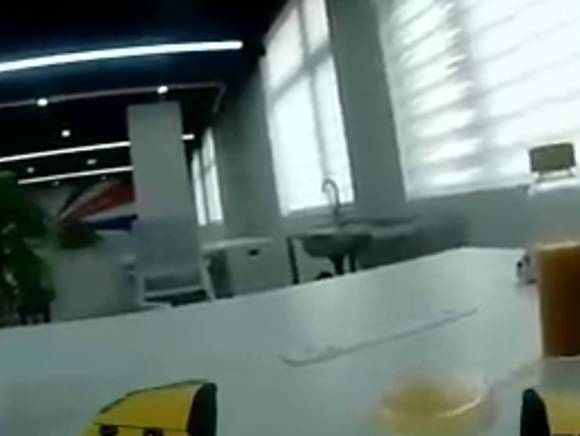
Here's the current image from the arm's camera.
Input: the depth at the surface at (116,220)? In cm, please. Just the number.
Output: 530.4
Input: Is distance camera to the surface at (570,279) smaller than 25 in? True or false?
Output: True
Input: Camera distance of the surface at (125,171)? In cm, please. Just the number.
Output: 555.9
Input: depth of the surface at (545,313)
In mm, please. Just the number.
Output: 421
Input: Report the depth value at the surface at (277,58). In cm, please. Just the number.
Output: 411.3
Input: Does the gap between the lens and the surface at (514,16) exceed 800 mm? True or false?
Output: True
